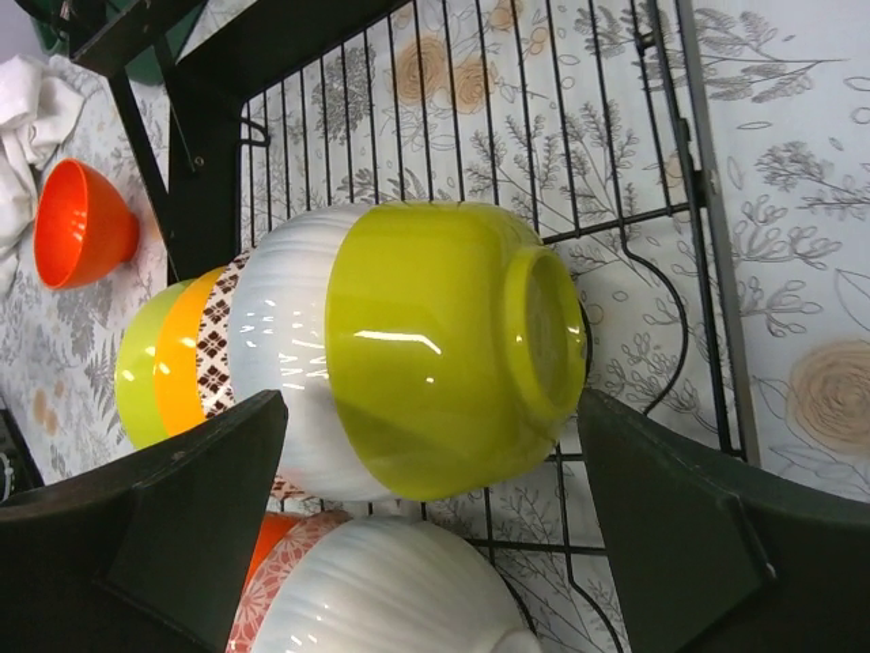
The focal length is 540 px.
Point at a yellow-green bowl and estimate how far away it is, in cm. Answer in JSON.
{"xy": [457, 370], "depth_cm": 14.9}
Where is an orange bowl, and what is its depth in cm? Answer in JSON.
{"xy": [86, 234], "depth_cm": 42.1}
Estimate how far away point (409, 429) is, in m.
0.157
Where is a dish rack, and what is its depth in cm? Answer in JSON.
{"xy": [306, 109], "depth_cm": 35.7}
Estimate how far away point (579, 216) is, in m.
0.242
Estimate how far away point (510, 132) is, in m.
0.265
